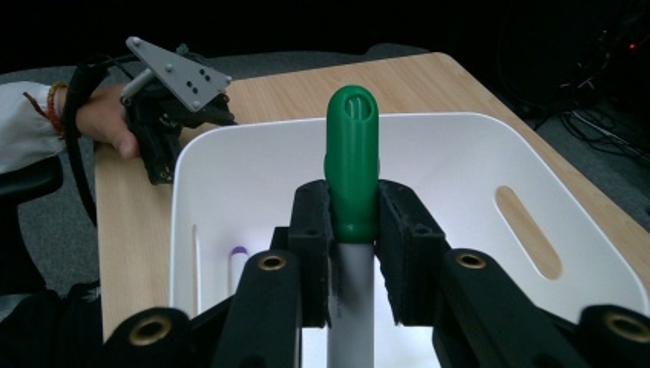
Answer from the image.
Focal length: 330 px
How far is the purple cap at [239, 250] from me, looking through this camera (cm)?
It's about 30.9cm away.
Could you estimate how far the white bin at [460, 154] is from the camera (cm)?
Around 30.2cm.
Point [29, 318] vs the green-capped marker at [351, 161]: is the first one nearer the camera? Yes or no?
No
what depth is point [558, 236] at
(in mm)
It's about 237mm away.
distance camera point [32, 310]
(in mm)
Its depth is about 334mm.
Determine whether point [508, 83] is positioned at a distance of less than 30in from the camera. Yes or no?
No
